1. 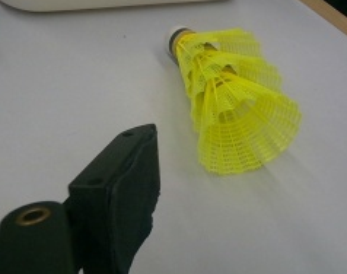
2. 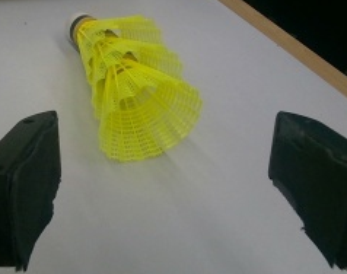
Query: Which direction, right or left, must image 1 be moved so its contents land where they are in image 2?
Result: Left
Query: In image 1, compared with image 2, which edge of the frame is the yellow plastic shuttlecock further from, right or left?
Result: Left
